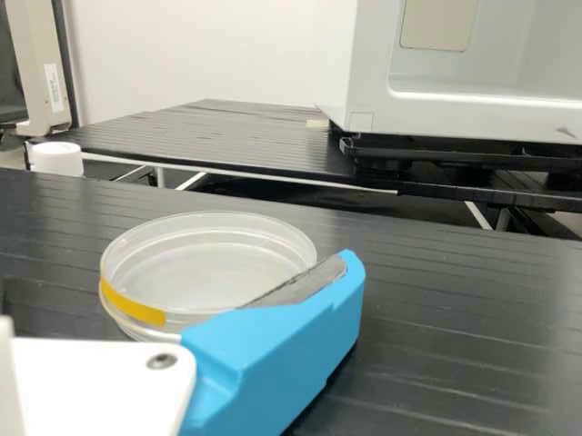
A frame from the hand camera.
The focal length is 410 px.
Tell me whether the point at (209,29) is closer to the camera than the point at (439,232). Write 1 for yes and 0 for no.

0

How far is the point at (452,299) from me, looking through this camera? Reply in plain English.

The picture puts the point at (452,299) at a depth of 7.6 inches.

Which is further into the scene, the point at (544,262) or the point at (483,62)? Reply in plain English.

Of the pair the point at (544,262) and the point at (483,62), the one farther out is the point at (483,62).

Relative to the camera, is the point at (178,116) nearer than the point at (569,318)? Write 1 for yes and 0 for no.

0

